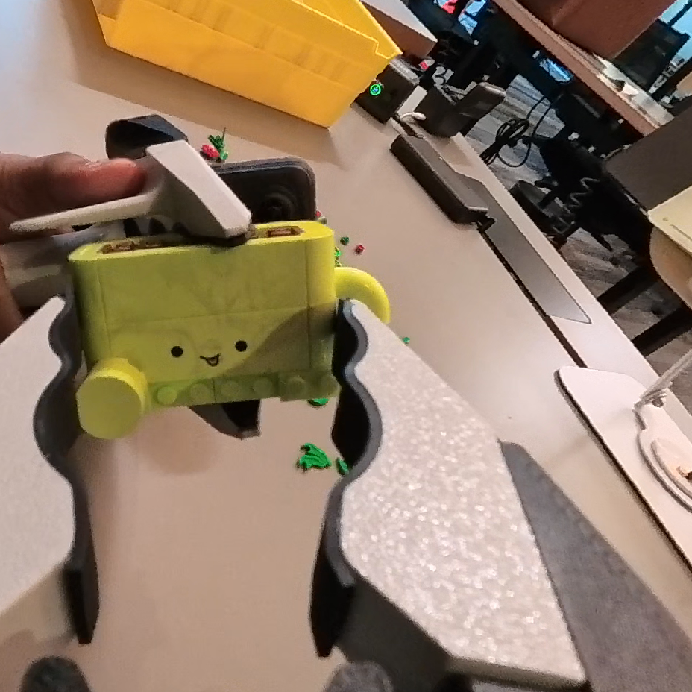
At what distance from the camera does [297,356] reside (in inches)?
5.63

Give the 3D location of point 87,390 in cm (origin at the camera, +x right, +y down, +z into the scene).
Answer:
(-5.9, 1.0, 12.5)

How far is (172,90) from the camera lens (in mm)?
517

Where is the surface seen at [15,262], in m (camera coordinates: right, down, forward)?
(-0.121, -0.031, 0.196)

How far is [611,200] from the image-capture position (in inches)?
83.65

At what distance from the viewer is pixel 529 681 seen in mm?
66

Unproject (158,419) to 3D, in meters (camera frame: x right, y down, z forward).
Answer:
(-0.096, 0.036, 0.285)

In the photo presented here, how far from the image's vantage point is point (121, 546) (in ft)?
0.76

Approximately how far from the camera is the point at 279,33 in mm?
552

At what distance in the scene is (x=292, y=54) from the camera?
1.893 ft

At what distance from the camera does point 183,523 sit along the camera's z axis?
0.845 feet

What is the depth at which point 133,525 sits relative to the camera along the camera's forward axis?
0.791ft
